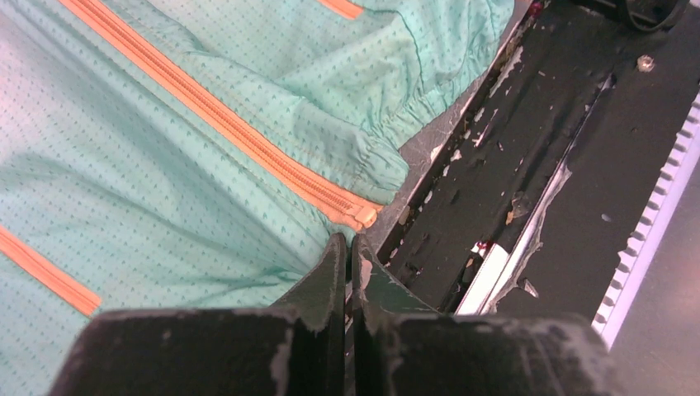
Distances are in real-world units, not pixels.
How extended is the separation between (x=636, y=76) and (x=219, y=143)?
0.861ft

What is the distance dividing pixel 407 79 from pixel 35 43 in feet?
0.758

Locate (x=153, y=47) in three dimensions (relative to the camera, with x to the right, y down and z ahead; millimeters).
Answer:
(-109, -83, 192)

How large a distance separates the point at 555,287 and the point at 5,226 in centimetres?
32.4

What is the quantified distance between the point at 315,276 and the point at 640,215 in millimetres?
210

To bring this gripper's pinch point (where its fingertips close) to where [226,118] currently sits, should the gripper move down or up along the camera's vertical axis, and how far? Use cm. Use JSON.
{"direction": "up", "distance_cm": 5.9}

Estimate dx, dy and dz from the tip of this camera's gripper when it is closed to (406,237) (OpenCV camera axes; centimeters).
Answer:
(3.3, 0.4, 6.7)

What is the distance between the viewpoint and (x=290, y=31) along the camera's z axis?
0.771ft

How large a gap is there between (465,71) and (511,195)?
0.082m

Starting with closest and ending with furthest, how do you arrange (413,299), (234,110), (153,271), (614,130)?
(413,299) → (234,110) → (153,271) → (614,130)

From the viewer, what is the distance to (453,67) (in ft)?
0.692

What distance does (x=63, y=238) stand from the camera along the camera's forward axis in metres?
0.210

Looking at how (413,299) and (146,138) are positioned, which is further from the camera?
(146,138)

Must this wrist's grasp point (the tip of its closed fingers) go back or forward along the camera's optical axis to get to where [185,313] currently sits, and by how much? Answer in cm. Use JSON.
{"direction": "back", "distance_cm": 11.5}

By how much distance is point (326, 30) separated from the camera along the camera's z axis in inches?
8.98

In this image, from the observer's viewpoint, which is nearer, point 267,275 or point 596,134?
point 267,275

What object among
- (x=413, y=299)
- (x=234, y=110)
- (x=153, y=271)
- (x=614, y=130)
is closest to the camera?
(x=413, y=299)

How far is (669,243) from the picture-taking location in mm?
203

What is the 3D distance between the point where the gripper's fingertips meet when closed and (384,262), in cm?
7.0

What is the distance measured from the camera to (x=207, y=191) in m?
0.183

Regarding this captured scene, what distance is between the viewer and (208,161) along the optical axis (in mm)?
175

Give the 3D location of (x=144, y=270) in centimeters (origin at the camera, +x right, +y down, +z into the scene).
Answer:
(-12.0, 4.0, 20.1)

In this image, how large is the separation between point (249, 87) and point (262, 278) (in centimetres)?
10.0

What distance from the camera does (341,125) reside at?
16.8cm

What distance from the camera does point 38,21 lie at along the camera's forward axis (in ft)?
0.685

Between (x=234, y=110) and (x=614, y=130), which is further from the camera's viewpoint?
(x=614, y=130)

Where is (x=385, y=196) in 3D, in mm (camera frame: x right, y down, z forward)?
(14, -1, 166)
